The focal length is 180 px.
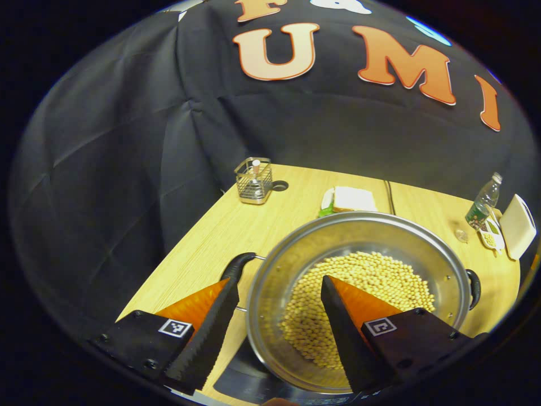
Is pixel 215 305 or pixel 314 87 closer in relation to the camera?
pixel 215 305

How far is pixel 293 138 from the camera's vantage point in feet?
2.02

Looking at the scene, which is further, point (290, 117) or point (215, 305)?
point (290, 117)

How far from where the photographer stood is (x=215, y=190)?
901mm

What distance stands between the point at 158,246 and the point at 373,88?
102.9cm

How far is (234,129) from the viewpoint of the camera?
686 mm

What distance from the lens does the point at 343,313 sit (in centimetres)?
8.2

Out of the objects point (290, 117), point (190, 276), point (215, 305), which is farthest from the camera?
point (290, 117)

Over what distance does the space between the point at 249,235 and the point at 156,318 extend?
0.36m

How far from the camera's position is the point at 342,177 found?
0.60 m

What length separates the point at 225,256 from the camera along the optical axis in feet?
1.21

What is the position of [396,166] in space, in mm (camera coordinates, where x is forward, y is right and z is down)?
(504, 437, -149)

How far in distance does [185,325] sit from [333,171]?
0.68 m

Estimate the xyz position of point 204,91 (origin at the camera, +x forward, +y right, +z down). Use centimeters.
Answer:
(57.3, -27.7, -52.3)

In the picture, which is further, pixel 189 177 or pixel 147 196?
pixel 189 177

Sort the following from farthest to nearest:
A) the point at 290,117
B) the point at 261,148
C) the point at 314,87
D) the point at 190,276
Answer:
1. the point at 261,148
2. the point at 290,117
3. the point at 314,87
4. the point at 190,276

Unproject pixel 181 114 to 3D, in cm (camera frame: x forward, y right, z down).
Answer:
(61.3, -38.0, -42.6)

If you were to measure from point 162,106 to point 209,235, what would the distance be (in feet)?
1.92

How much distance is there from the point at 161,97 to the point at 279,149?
1.781ft

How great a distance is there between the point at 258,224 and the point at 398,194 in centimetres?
45.6

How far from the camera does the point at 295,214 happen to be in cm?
46.2

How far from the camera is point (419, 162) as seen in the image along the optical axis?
1.448 feet

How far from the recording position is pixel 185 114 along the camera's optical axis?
627mm
